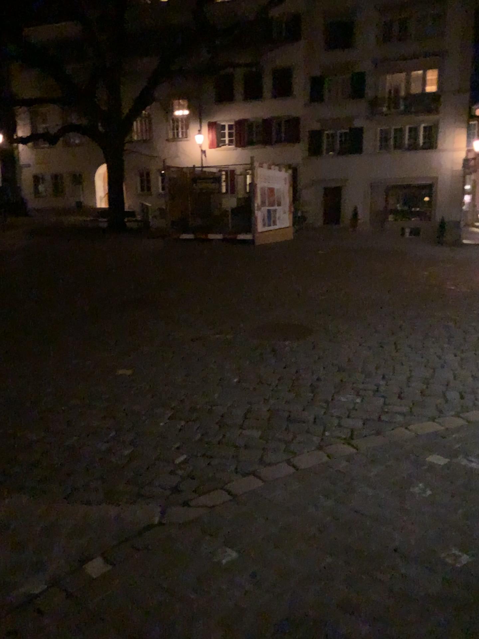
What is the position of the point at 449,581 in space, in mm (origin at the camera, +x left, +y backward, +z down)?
(-780, -1950, 996)

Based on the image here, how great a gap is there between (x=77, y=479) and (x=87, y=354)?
2.24 m

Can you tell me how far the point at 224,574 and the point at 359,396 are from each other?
2.04m

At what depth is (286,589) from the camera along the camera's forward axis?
6.37 feet

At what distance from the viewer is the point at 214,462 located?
2.96 m

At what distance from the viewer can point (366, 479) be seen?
269cm

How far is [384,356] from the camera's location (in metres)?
4.67

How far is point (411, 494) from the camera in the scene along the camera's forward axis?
99.3 inches

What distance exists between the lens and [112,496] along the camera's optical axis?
2627 millimetres

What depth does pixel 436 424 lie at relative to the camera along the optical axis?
3268 mm

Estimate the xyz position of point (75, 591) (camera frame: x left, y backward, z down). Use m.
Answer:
(0.62, -1.98, 1.05)

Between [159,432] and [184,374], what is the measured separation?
105 cm

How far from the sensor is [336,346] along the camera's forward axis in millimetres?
4992

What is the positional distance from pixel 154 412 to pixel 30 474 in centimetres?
99

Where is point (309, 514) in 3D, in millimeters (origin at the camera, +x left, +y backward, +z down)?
(-324, -2408, 922)

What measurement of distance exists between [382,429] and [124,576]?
1.82 m

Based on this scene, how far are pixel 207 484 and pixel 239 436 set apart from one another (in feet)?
1.90

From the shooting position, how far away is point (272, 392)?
156 inches
